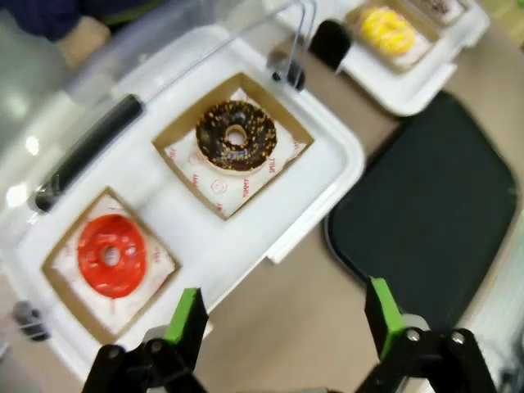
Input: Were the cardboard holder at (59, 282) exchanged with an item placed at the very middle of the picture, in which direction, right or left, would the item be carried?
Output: Left.
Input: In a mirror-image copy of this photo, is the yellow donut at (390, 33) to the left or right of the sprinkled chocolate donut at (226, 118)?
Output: Left.
